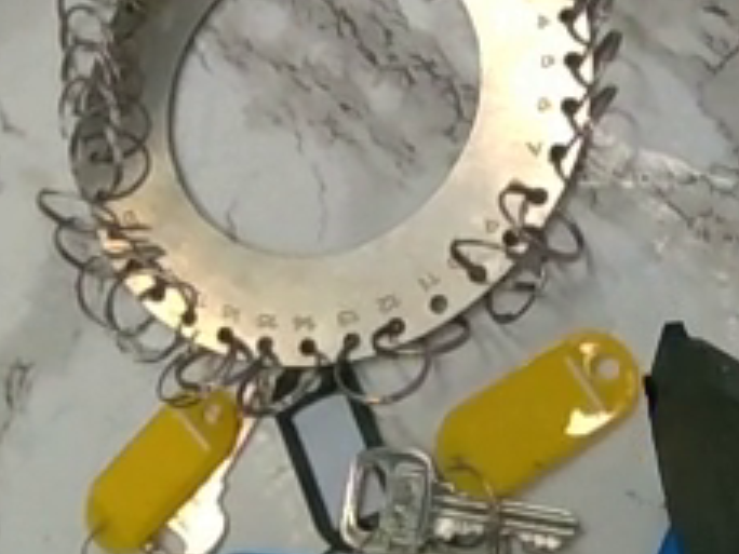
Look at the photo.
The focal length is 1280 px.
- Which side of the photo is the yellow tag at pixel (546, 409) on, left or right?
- Right
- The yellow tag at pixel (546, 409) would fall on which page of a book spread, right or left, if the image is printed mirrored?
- Left
